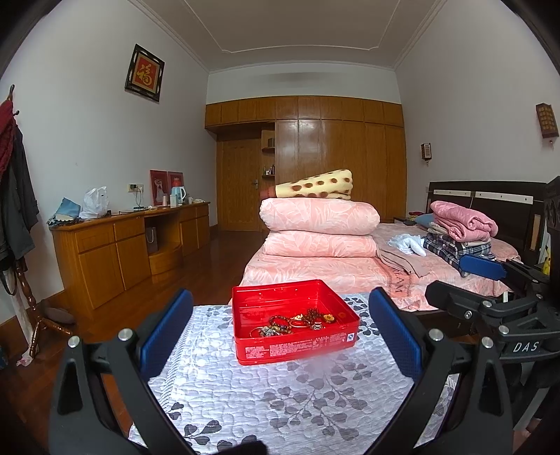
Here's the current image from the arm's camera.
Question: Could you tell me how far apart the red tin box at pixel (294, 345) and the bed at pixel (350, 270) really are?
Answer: ~72 centimeters

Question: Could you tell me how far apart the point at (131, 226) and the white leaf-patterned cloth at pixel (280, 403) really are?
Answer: ~179 centimeters

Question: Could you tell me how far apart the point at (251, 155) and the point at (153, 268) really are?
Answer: ~305 centimeters

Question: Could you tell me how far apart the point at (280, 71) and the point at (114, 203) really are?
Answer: ~356 centimeters

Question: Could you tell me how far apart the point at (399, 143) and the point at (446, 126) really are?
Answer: ~136 centimeters

